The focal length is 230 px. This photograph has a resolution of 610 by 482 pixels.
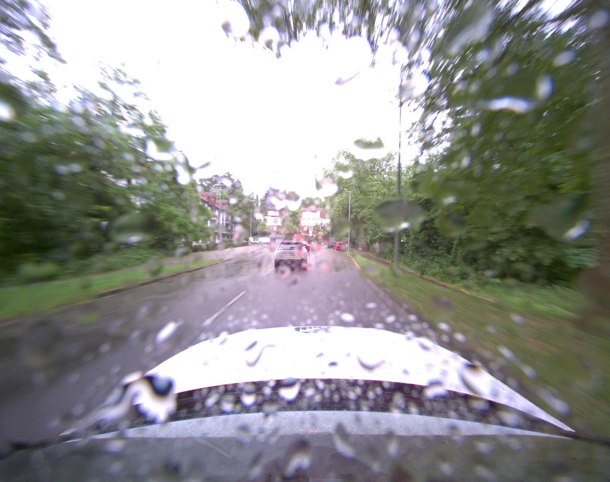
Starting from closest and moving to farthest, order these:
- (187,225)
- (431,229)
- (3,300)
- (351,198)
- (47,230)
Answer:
1. (3,300)
2. (47,230)
3. (187,225)
4. (431,229)
5. (351,198)

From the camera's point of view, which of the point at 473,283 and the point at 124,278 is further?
the point at 473,283

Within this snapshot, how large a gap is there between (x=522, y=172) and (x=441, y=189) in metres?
4.75

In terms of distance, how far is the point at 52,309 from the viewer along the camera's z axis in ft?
16.6

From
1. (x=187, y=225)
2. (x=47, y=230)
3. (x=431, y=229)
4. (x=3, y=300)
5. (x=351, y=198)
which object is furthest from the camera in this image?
(x=351, y=198)

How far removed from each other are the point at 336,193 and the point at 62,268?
3744cm

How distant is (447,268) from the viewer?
16.5 metres

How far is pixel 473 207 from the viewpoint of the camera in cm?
736

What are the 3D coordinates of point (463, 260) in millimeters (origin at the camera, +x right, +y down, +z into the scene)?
(10793, 1457, 15935)

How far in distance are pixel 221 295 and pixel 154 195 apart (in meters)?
15.0

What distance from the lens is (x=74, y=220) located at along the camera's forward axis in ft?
36.1

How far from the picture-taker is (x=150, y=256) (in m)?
15.5

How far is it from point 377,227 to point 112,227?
26.9 m

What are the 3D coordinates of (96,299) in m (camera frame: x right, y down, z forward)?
(-5.53, 1.54, 5.92)

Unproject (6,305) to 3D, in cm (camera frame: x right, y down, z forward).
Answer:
(-611, 130, 461)

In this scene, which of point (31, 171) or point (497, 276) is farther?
point (497, 276)

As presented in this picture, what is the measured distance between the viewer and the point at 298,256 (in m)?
11.6

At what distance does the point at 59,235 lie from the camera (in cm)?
1164

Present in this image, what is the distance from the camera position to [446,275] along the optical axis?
16039 mm

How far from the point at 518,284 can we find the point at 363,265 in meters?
8.98

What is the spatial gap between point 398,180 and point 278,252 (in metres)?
6.44

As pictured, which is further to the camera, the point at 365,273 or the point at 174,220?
the point at 174,220

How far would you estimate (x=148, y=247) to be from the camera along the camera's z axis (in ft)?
57.2
